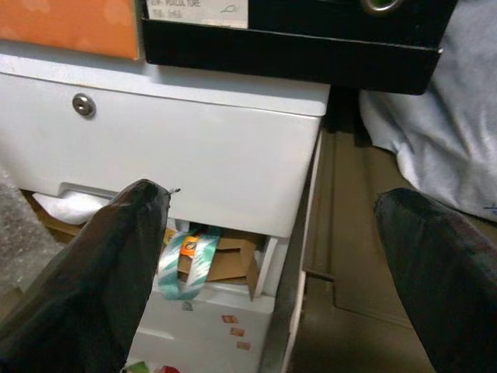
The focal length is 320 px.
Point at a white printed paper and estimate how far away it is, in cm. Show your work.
Location: (230, 13)
Opposite edges: (148, 14), (248, 14)
Span in the image = 248 − 148 = 100 px
Physical span ≈ 7.2 cm
Distance from the camera = focal length × physical span / span in the image = 320 × 7.2 / 100 = 23.0 cm
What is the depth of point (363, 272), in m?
0.16
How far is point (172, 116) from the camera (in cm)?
28.6
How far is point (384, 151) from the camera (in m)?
0.30
